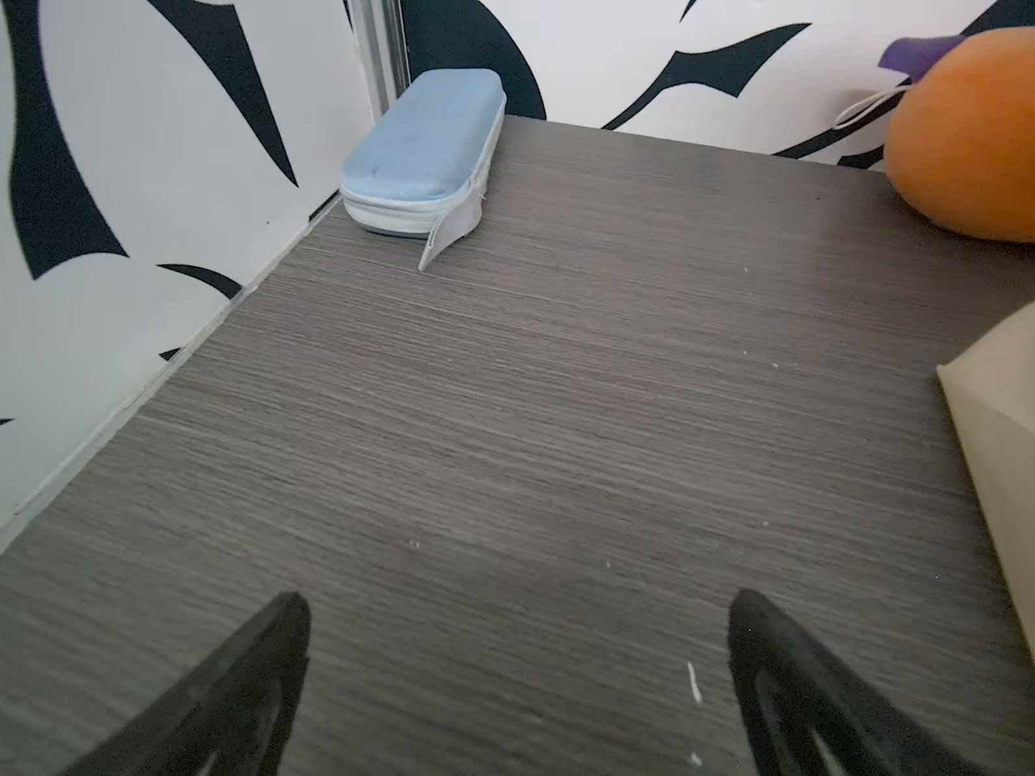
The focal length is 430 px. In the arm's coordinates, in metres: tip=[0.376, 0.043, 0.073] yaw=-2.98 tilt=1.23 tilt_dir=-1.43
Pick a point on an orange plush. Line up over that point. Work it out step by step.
Orange plush: at (1007, 140)
Spot straight below the gripper: (504, 673)
Error right in the image ≈ 0.268 m
Error up in the image ≈ 0.215 m
Image right, in the arm's axes = (cos(yaw), sin(yaw)) = (cos(-2.98), sin(-2.98)) = (-0.987, -0.161)
Image up, in the arm's axes = (-sin(yaw), cos(yaw)) = (0.161, -0.987)
Move = error right × image right + error up × image up = 0.268 × (-0.987, -0.161) + 0.215 × (0.161, -0.987) = (-0.230, -0.255) m
Target = tip + move = (0.376, 0.043) + (-0.230, -0.255) = (0.146, -0.212) m
Distance to move = √((-0.230)² + (-0.255)²) = 0.343 m
Lined up before moving (within 0.02 m)? 0.343 ≥ 0.02, so no
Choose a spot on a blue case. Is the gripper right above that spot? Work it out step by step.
Blue case: at (425, 150)
Spot straight below the gripper: (504, 673)
Error right in the image ≈ -0.050 m
Error up in the image ≈ 0.245 m
Image right, in the arm's axes = (cos(yaw), sin(yaw)) = (cos(-2.98), sin(-2.98)) = (-0.987, -0.161)
Image up, in the arm's axes = (-sin(yaw), cos(yaw)) = (0.161, -0.987)
Move = error right × image right + error up × image up = -0.050 × (-0.987, -0.161) + 0.245 × (0.161, -0.987) = (0.089, -0.234) m
Target = tip + move = (0.376, 0.043) + (0.089, -0.234) = (0.465, -0.191) m
Distance to move = √(0.089² + (-0.234)²) = 0.250 m
Lined up (within 0.02 m)? 0.250 ≥ 0.02, so no
